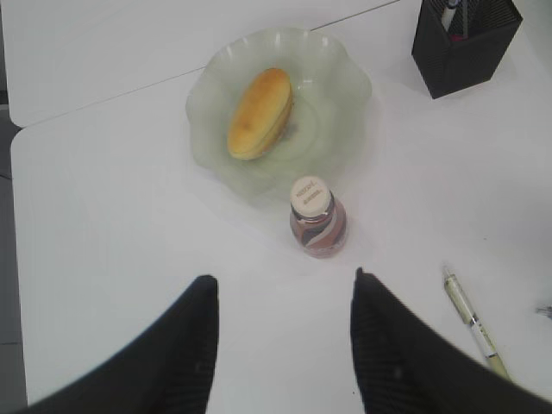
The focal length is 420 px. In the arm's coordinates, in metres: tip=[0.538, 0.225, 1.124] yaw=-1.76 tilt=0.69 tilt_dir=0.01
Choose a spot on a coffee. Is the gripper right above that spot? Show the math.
Coffee: at (317, 223)
Where the gripper would land: (333, 322)
Error right in the image ≈ -0.005 m
Error up in the image ≈ 0.079 m
Image right, in the arm's axes = (cos(yaw), sin(yaw)) = (cos(-1.76), sin(-1.76)) = (-0.188, -0.982)
Image up, in the arm's axes = (-sin(yaw), cos(yaw)) = (0.982, -0.188)
Move = error right * image right + error up * image up = -0.005 * (-0.188, -0.982) + 0.079 * (0.982, -0.188) = (0.079, -0.010) m
New position = tip + move = (0.538, 0.225) + (0.079, -0.010) = (0.617, 0.215) m
Distance to move = sqrt(0.079^2 + (-0.010)^2) = 0.080 m
Lined up (within 0.02 m)? 0.080 >= 0.02, so no
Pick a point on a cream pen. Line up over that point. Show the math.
Cream pen: at (470, 321)
Where the gripper would land: (333, 322)
Error right in the image ≈ 0.139 m
Error up in the image ≈ 0.003 m
Image right, in the arm's axes = (cos(yaw), sin(yaw)) = (cos(-1.76), sin(-1.76)) = (-0.188, -0.982)
Image up, in the arm's axes = (-sin(yaw), cos(yaw)) = (0.982, -0.188)
Move = error right * image right + error up * image up = 0.139 * (-0.188, -0.982) + 0.003 * (0.982, -0.188) = (-0.023, -0.137) m
New position = tip + move = (0.538, 0.225) + (-0.023, -0.137) = (0.515, 0.088) m
Distance to move = sqrt((-0.023)^2 + (-0.137)^2) = 0.139 m
Already lined up (within 0.02 m)? 0.139 >= 0.02, so no
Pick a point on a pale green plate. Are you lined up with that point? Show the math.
Pale green plate: at (345, 87)
Where the gripper would land: (333, 322)
Error right in the image ≈ 0.023 m
Error up in the image ≈ 0.266 m
Image right, in the arm's axes = (cos(yaw), sin(yaw)) = (cos(-1.76), sin(-1.76)) = (-0.188, -0.982)
Image up, in the arm's axes = (-sin(yaw), cos(yaw)) = (0.982, -0.188)
Move = error right * image right + error up * image up = 0.023 * (-0.188, -0.982) + 0.266 * (0.982, -0.188) = (0.257, -0.073) m
New position = tip + move = (0.538, 0.225) + (0.257, -0.073) = (0.795, 0.152) m
Distance to move = sqrt(0.257^2 + (-0.073)^2) = 0.267 m
Lined up (within 0.02 m)? 0.267 >= 0.02, so no
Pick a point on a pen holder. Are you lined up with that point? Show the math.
Pen holder: at (461, 52)
Where the gripper would land: (333, 322)
Error right in the image ≈ 0.141 m
Error up in the image ≈ 0.265 m
Image right, in the arm's axes = (cos(yaw), sin(yaw)) = (cos(-1.76), sin(-1.76)) = (-0.188, -0.982)
Image up, in the arm's axes = (-sin(yaw), cos(yaw)) = (0.982, -0.188)
Move = error right * image right + error up * image up = 0.141 * (-0.188, -0.982) + 0.265 * (0.982, -0.188) = (0.234, -0.188) m
New position = tip + move = (0.538, 0.225) + (0.234, -0.188) = (0.772, 0.037) m
Distance to move = sqrt(0.234^2 + (-0.188)^2) = 0.300 m
Lined up (within 0.02 m)? 0.300 >= 0.02, so no
